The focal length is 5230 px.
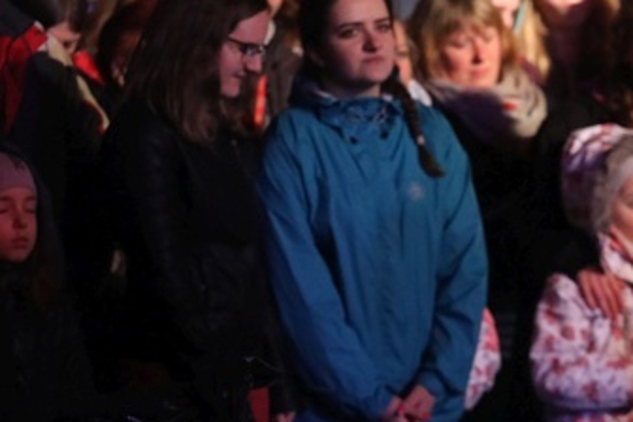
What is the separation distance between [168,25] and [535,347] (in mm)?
2034

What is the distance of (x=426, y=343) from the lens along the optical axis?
13.8 meters

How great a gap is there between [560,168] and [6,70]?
6.39 feet

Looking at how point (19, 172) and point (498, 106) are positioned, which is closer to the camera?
point (19, 172)

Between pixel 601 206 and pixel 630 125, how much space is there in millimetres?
896

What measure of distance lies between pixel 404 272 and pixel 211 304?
1107 millimetres

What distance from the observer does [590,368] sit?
14.5 m

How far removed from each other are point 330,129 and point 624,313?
53.4 inches

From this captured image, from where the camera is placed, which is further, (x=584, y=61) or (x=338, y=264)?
(x=584, y=61)

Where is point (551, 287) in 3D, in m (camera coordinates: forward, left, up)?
(14.70, -0.66, -0.21)

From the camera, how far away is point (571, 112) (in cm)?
1560

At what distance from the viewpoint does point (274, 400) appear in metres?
13.5

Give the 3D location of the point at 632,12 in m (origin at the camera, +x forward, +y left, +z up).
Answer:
(15.71, -0.95, 0.60)

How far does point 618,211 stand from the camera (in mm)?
14758

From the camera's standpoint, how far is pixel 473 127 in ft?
51.6

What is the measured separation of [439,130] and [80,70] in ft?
4.78

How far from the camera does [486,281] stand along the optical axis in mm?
14386

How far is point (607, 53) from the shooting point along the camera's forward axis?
52.5 feet

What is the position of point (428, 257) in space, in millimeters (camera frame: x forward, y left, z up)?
(13782, -295, -122)

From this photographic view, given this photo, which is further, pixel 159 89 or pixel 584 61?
pixel 584 61

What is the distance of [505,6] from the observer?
16.8 m
